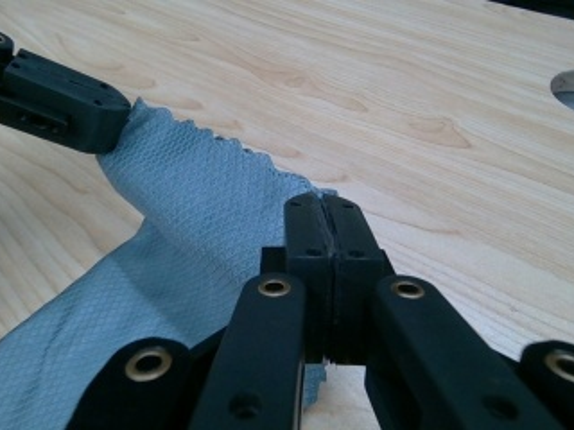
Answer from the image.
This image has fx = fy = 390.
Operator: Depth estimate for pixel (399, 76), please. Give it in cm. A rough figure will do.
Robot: 27 centimeters
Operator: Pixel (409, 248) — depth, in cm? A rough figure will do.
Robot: 19 centimeters
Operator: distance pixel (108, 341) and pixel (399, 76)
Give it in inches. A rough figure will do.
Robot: 10 inches
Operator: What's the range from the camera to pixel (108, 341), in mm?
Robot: 168 millimeters
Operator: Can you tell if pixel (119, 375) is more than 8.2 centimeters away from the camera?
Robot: nope
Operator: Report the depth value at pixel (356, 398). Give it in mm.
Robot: 152 millimeters
